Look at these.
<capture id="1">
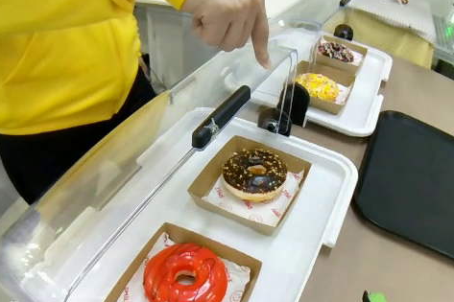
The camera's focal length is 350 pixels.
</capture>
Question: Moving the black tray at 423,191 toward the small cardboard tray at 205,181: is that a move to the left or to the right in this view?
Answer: left

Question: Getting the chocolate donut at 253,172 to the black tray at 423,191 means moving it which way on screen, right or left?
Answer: right

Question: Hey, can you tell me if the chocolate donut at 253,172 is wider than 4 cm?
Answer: Yes.

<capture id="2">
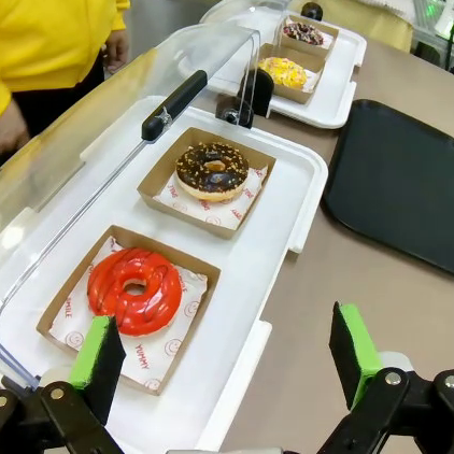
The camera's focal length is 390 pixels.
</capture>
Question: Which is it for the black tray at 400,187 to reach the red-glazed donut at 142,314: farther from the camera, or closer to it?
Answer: closer

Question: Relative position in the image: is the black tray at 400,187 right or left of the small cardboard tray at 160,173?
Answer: right

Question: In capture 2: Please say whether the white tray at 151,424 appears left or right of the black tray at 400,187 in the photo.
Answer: left

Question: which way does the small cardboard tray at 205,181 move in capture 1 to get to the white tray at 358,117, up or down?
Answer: up

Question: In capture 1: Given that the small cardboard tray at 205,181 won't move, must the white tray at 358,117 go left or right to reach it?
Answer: left

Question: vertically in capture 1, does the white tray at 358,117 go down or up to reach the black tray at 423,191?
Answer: down

